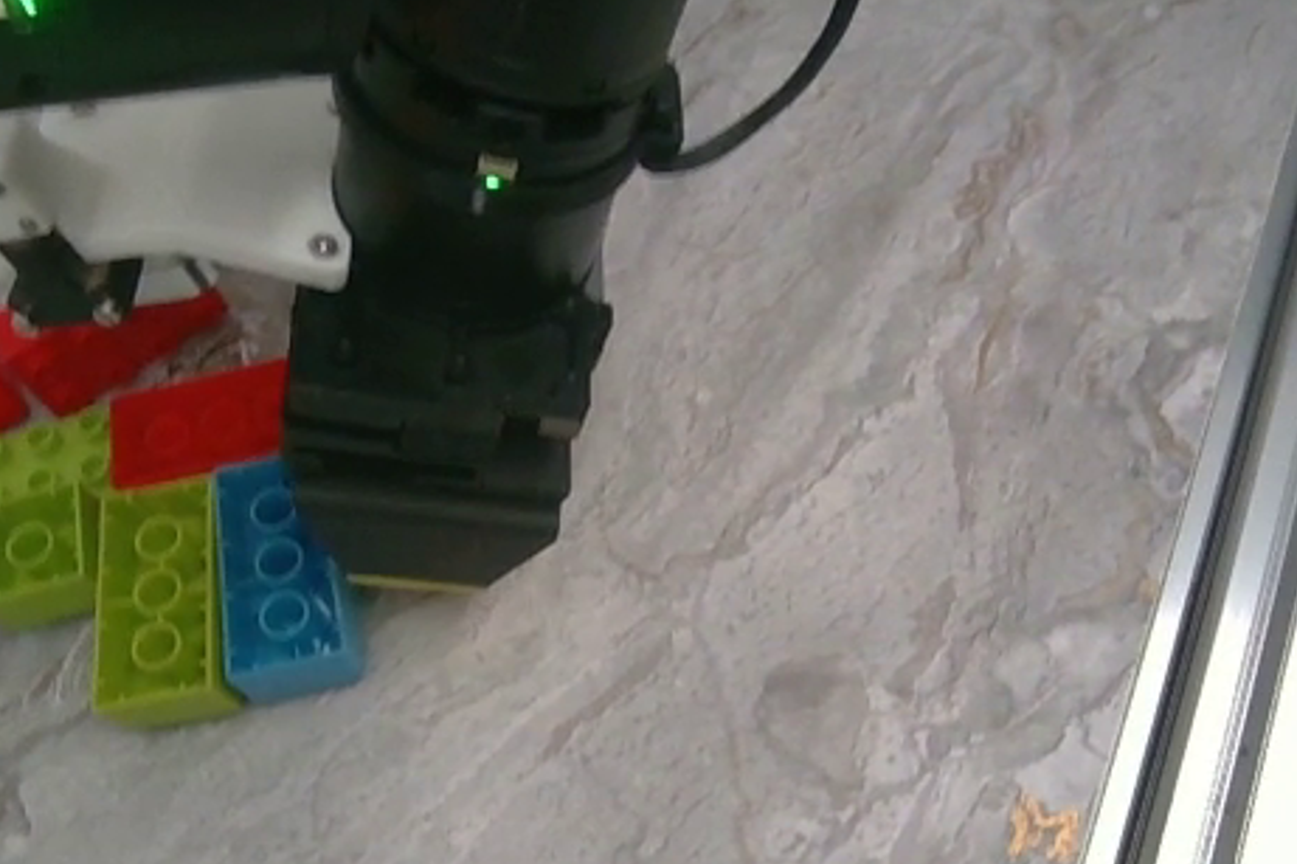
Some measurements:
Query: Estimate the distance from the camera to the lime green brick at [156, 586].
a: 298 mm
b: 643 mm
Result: a
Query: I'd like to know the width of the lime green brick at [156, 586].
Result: 31 mm.
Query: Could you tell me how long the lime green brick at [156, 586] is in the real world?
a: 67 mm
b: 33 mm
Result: a
